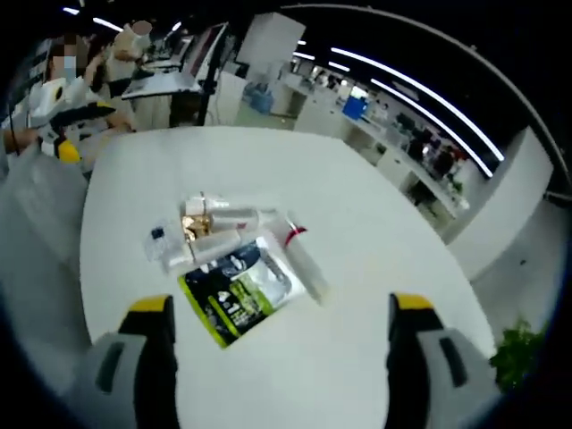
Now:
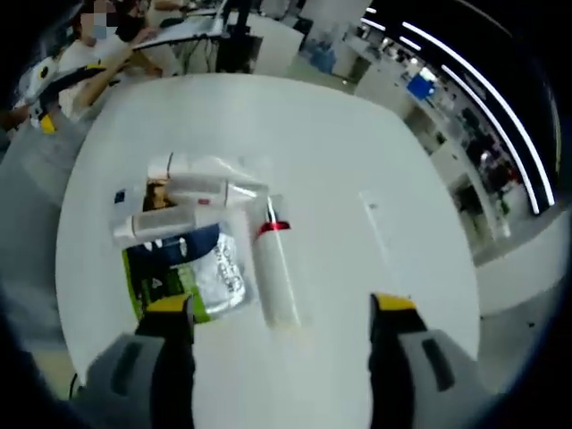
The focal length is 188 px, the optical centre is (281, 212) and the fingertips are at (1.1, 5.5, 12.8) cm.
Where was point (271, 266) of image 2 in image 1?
[304, 261]
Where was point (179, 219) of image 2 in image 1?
[228, 240]
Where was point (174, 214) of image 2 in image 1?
[223, 236]
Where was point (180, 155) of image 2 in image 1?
[210, 193]
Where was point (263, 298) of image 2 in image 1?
[306, 285]
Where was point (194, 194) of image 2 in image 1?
[233, 220]
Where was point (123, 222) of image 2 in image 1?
[179, 250]
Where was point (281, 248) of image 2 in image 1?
[304, 247]
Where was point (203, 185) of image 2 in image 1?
[238, 213]
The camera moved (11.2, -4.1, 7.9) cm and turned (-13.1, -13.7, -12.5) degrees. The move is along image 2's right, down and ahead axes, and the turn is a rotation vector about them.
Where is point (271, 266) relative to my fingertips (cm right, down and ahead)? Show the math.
In image 1: (304, 261)
Lens distortion: small
With the camera's turn undone = (304, 261) rotated by (13.1, 13.7, 12.5) degrees = (343, 227)
Shift in x = 343 - 271 = 72 px
Pixels from centre = 343 - 281 = 62 px
Depth = (focal length · move right - pixels from centre · move ahead) / shift = (188 · 11.2 - 62 · 7.9) / 72 = (2105.6 - 489.8) / 72 = 1615.8 / 72 = 22.4 cm
Right of the camera ≈ -1.3 cm
Down from the camera ≈ 6.6 cm
Offset = (right, down, depth) - fingertips = (-1.3, 6.6, 22.4) - (1.1, 5.5, 12.8) = (-2.4, 1.1, 9.6) cm
Would the fingertips close on that exact spot? no
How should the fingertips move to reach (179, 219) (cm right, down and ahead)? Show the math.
In image 1: (228, 240)
Lens distortion: too large to triangulate
Depth ≈ 19.7 cm
Right of the camera ≈ -12.1 cm
Down from the camera ≈ 0.8 cm
Offset = (right, down, depth) - fingertips = (-12.1, 0.8, 19.7) - (1.1, 5.5, 12.8) = (-13.2, -4.7, 6.9) cm
Would the fingertips close on that exact spot? no
